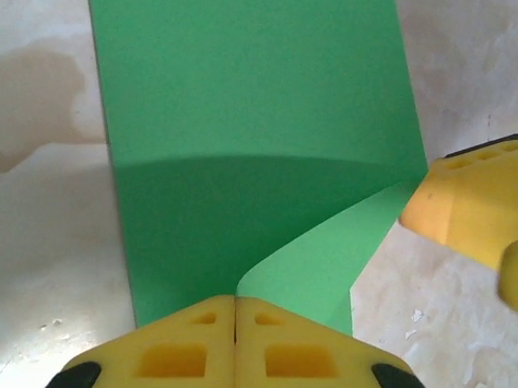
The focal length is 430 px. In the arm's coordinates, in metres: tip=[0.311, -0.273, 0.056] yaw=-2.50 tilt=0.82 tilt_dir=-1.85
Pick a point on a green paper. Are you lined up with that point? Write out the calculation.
Green paper: pixel (257, 93)
Spot straight below the gripper: (147, 280)
Offset right in the image ≈ 0.037 m
Offset up in the image ≈ 0.057 m
Image right, in the arm's axes = (cos(yaw), sin(yaw)) = (cos(-2.50), sin(-2.50)) = (-0.801, -0.598)
Image up, in the arm's axes = (-sin(yaw), cos(yaw)) = (0.598, -0.801)
Move = offset right · image right + offset up · image up = 0.037 · (-0.801, -0.598) + 0.057 · (0.598, -0.801) = (0.004, -0.068) m
New position = tip + move = (0.311, -0.273) + (0.004, -0.068) = (0.315, -0.341) m
Distance to move = √(0.004² + (-0.068)²) = 0.068 m
Lined up (within 0.02 m)? 0.068 ≥ 0.02, so no
